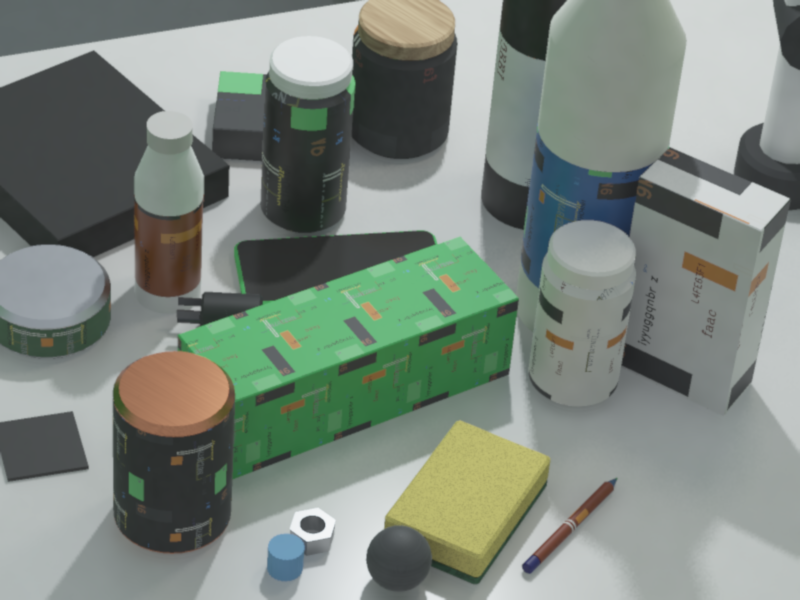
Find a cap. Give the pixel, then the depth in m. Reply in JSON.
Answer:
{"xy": [285, 557], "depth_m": 1.601}

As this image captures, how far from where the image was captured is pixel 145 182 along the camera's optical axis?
5.667 feet

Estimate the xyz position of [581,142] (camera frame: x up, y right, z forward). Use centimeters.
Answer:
(10.1, 11.7, 168.1)

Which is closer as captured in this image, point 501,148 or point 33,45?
point 501,148

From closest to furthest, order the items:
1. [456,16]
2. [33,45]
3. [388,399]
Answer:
[388,399], [456,16], [33,45]

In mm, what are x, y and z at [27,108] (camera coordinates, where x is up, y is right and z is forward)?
(140, -272, 1905)

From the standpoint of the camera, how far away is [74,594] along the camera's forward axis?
159.3cm

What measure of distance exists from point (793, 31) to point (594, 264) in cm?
26.6

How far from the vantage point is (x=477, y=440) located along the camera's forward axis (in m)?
1.680

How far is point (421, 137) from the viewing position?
75.68 inches

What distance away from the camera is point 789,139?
1895 millimetres

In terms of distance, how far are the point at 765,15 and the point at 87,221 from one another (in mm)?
619

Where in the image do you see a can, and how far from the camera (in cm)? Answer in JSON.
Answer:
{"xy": [173, 451], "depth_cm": 156.0}

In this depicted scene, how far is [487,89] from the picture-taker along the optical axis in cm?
201.2

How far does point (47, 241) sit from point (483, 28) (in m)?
0.443

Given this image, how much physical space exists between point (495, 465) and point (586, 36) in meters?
0.278

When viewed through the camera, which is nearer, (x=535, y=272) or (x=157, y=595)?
(x=157, y=595)

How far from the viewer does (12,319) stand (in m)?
1.729

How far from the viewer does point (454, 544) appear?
1.610 m
